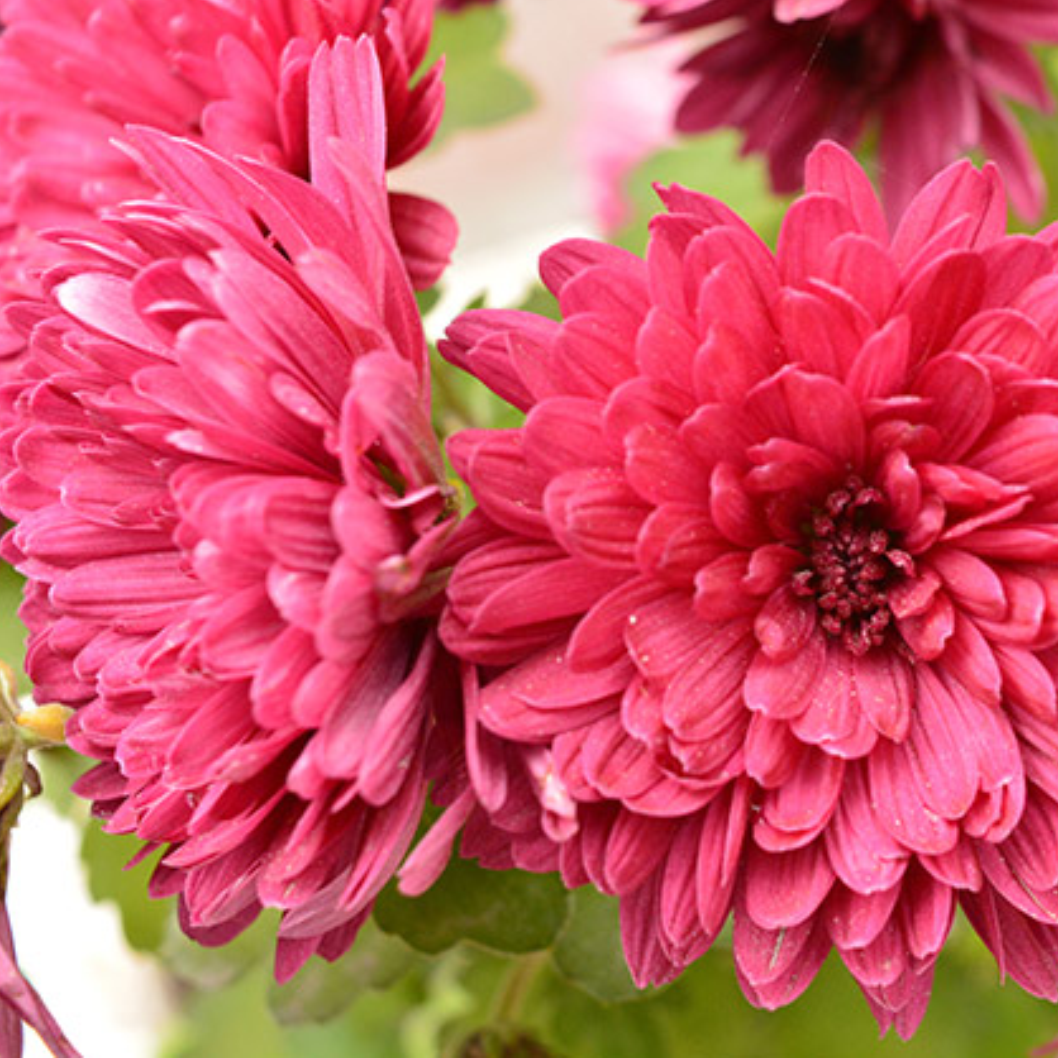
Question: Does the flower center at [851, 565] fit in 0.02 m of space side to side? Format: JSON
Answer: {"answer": true}

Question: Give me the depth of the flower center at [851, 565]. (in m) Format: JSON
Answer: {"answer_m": 0.17}

